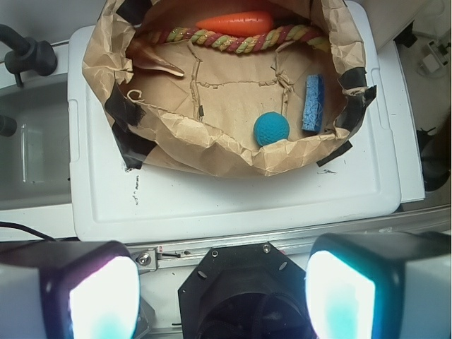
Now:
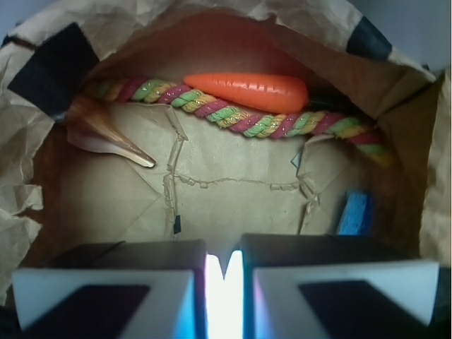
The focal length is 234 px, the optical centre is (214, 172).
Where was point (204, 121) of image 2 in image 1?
[211, 49]
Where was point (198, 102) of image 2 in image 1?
[205, 36]
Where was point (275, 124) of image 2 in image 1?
[254, 40]
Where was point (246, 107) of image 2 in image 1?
[235, 36]
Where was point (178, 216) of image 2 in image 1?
[201, 106]
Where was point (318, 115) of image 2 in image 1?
[279, 28]
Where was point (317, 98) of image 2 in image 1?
[279, 21]
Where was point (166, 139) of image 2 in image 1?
[189, 61]
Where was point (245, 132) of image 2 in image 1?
[237, 50]
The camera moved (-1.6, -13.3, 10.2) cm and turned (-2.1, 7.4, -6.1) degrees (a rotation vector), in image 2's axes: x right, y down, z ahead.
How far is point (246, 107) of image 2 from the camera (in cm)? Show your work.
In image 1: (235, 36)
Lens distortion: too large to triangulate
Depth ~ 18.3 cm
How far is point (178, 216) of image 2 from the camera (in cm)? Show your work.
In image 1: (201, 106)
Lens distortion: small
With the camera's turn undone = (201, 106) rotated by (2.1, -7.4, 6.1) degrees = (178, 93)
Shift in y = 93 - 216 = -123 px
Pixels from centre = 93 - 172 = -79 px
Depth = (focal length * move down - pixels from centre * move ahead) / shift = (234 * (-13.3) - (-79) * 10.2) / (-123) = (-3112.2 - (-805.8)) / (-123) = -2306.4 / (-123) = 18.8 cm
